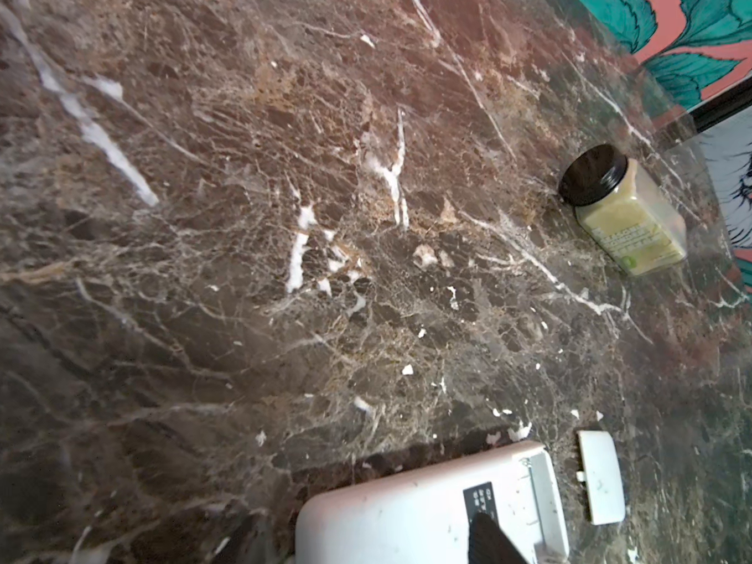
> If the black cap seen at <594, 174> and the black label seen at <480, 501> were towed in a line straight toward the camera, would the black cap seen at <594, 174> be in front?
no
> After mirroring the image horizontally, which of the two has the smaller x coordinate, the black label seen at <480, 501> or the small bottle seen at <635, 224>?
the small bottle
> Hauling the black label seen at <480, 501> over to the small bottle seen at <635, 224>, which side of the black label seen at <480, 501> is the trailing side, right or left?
left
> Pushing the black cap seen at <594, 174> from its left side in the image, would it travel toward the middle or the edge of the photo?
the edge
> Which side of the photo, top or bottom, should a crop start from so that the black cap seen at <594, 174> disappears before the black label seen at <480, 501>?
top
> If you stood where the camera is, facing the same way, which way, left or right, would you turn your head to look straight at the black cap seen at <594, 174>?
right
